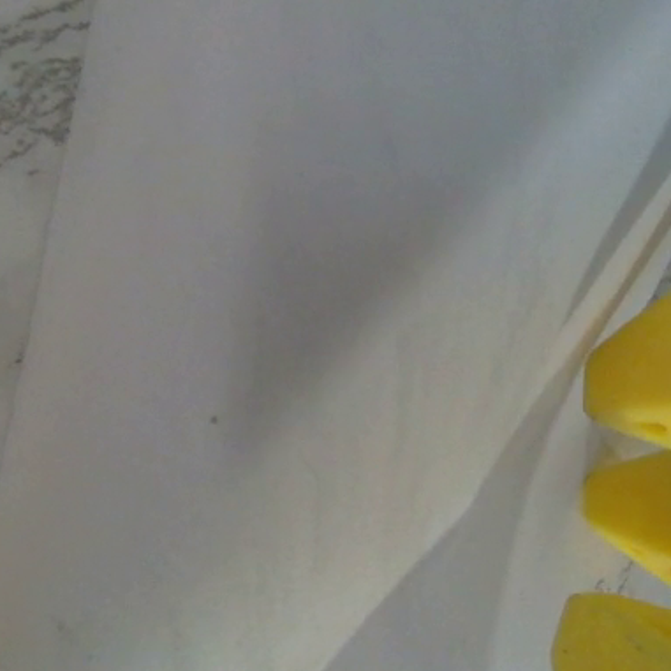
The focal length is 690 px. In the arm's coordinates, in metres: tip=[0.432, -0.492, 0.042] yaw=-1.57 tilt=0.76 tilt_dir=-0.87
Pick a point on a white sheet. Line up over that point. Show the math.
White sheet: at (284, 552)
Spot straight below the gripper: (180, 584)
Gap right in the picture ≈ 0.022 m
Gap up in the picture ≈ 0.002 m
Picture right, in the arm's axes = (cos(yaw), sin(yaw)) = (cos(-1.57), sin(-1.57)) = (0.001, -1.000)
Picture up, in the arm's axes = (-sin(yaw), cos(yaw)) = (1.000, 0.001)
Move = gap right · picture right + gap up · picture up = 0.022 · (0.001, -1.000) + 0.002 · (1.000, 0.001) = (0.002, -0.022) m
New position = tip + move = (0.432, -0.492) + (0.002, -0.022) = (0.434, -0.514) m
Distance to move = √(0.002² + (-0.022)²) = 0.022 m
Lined up to begin with (within 0.02 m)? 0.022 ≥ 0.02, so no
